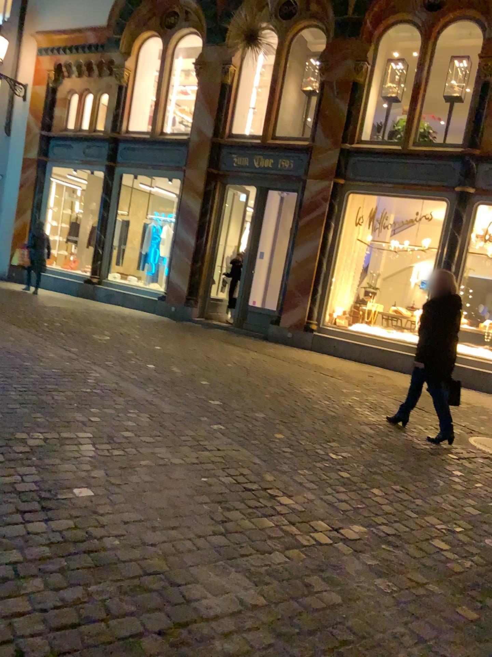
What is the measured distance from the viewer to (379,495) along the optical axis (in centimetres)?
355

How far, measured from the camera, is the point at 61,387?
14.8 feet

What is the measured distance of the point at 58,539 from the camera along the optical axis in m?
2.31

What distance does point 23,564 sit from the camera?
2084mm

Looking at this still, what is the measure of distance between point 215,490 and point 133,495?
510 millimetres

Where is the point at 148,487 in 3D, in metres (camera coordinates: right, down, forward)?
(-0.53, 0.92, 3.01)

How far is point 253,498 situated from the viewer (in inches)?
124

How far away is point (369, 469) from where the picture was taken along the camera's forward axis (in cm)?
399

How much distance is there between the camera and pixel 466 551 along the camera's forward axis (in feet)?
9.72

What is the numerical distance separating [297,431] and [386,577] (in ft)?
6.99

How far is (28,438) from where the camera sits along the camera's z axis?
334cm

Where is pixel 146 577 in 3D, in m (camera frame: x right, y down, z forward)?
(-0.39, 1.01, 2.16)

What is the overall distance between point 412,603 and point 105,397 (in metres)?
2.94

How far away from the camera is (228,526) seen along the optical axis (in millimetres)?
2727

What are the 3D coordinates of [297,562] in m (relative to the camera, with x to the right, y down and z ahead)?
(0.24, 1.11, 2.51)
